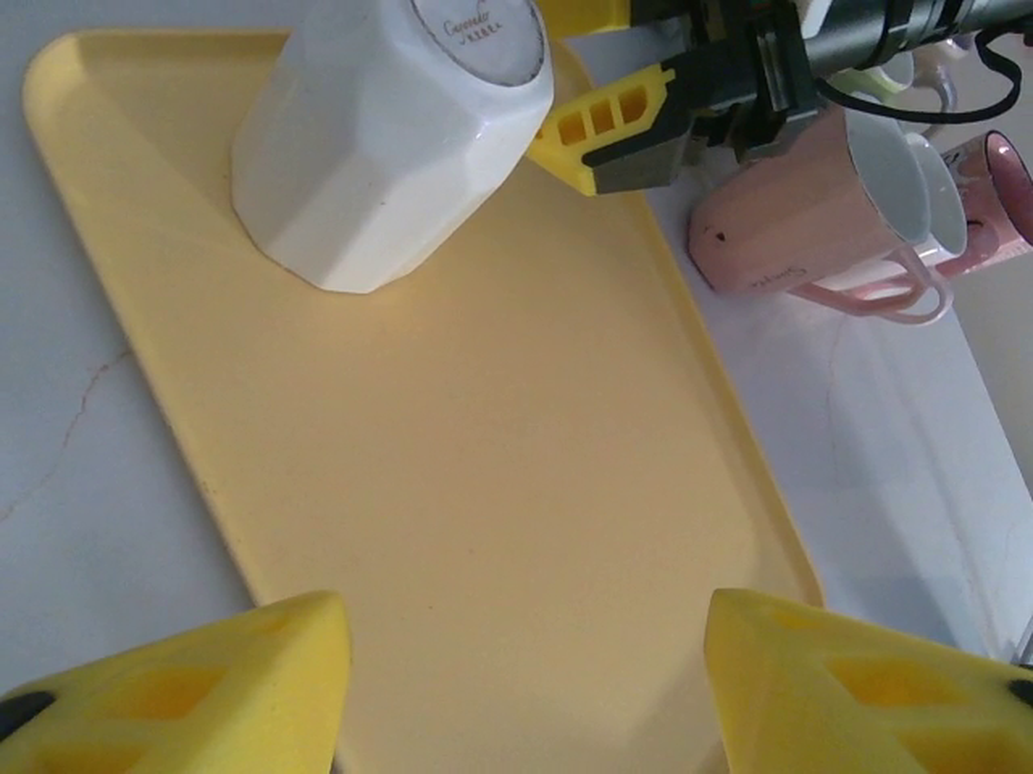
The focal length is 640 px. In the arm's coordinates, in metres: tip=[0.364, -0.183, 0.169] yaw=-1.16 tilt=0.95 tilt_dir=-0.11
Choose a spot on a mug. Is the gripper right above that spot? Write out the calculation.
Mug: at (389, 136)
Spot straight below the gripper: (272, 616)
Error right in the image ≈ -0.004 m
Error up in the image ≈ 0.131 m
Image right, in the arm's axes = (cos(yaw), sin(yaw)) = (cos(-1.16), sin(-1.16)) = (0.399, -0.917)
Image up, in the arm's axes = (-sin(yaw), cos(yaw)) = (0.917, 0.399)
Move = error right · image right + error up · image up = -0.004 · (0.399, -0.917) + 0.131 · (0.917, 0.399) = (0.119, 0.056) m
Target = tip + move = (0.364, -0.183) + (0.119, 0.056) = (0.483, -0.127) m
Distance to move = √(0.119² + 0.056²) = 0.132 m
Lined up (within 0.02 m)? 0.132 ≥ 0.02, so no
